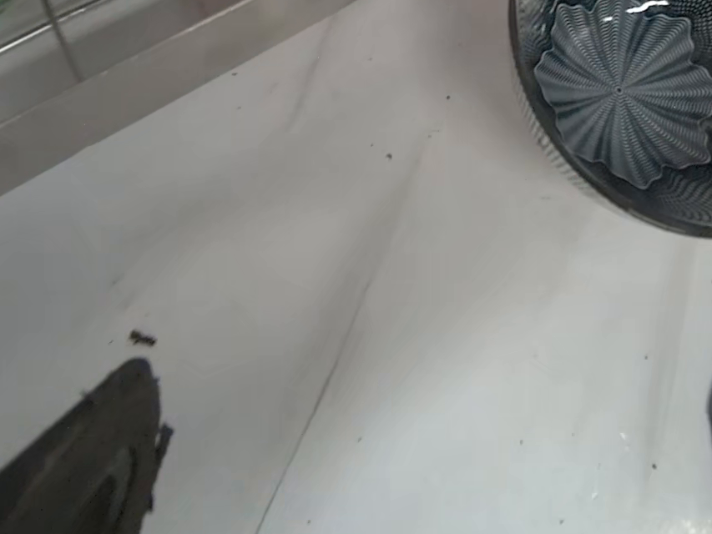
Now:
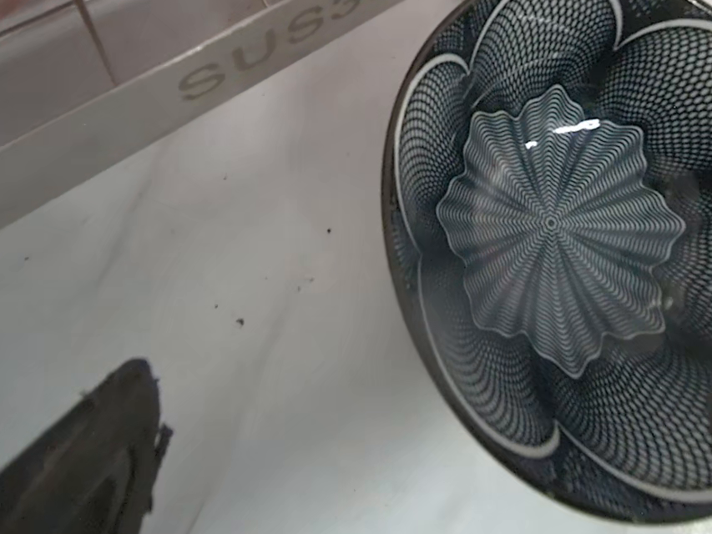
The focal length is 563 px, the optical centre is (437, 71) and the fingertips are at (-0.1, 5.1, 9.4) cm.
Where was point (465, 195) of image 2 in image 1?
[553, 66]
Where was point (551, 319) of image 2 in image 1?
[622, 155]
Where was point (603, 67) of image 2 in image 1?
out of view
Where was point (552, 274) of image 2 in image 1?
[621, 126]
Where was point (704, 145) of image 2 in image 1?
out of view
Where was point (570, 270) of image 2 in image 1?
[635, 124]
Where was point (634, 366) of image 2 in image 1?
[688, 182]
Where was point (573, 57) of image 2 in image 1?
out of view
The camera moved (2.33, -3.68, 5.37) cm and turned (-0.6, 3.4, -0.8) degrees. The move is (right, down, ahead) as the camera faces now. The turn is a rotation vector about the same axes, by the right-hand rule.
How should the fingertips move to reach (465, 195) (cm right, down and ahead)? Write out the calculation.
Same point in image 1: (553, 66)
Lens distortion: small
Without the rotation = (553, 66) rotated by (0.6, -3.4, 0.8) degrees = (519, 62)
Disparity in y = 62 − 195 = -133 px
Pixels from centre = 62 − 71 = -9 px
Depth = (focal length × move down − pixels from centre × move ahead) / disparity = (563 × (-3.68) − (-9) × 5.37) / (-133) = (-2071.84 − (-48.33)) / (-133) = -2023.51 / (-133) = 15.2 cm
Right of the camera ≈ 0.8 cm
Down from the camera ≈ 3.1 cm
Offset = (right, down, depth) − fingertips = (0.8, 3.1, 15.2) − (-0.1, 5.1, 9.4) = (0.9, -2.0, 5.8) cm
Between the fingers? no
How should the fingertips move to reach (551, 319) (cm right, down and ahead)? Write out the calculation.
Same point in image 1: (622, 155)
Lens distortion: small
Without the rotation = (622, 155) rotated by (0.6, -3.4, 0.8) degrees = (584, 150)
Disparity in y = 150 − 319 = -169 px
Pixels from centre = 150 − 71 = 79 px
Depth = (focal length × move down − pixels from centre × move ahead) / disparity = (563 × (-3.68) − 79 × 5.37) / (-169) = (-2071.84 − 424.23) / (-169) = -2496.07 / (-169) = 14.8 cm
Right of the camera ≈ 3.0 cm
Down from the camera ≈ 6.1 cm
Offset = (right, down, depth) − fingertips = (3.0, 6.1, 14.8) − (-0.1, 5.1, 9.4) = (3.1, 1.0, 5.4) cm
Between the fingers? no
